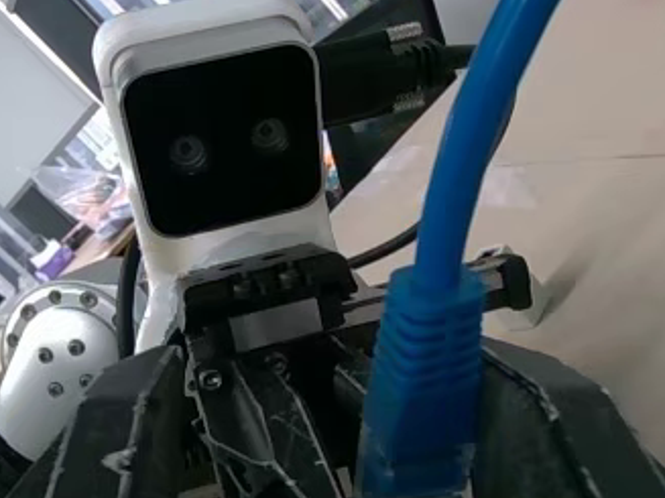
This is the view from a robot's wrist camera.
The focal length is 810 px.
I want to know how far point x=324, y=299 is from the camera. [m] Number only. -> 0.181
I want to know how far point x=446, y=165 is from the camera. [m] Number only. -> 0.073
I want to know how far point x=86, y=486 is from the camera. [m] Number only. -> 0.065
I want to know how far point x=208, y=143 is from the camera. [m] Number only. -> 0.174
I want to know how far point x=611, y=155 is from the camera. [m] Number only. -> 0.444
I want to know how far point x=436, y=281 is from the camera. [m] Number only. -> 0.077
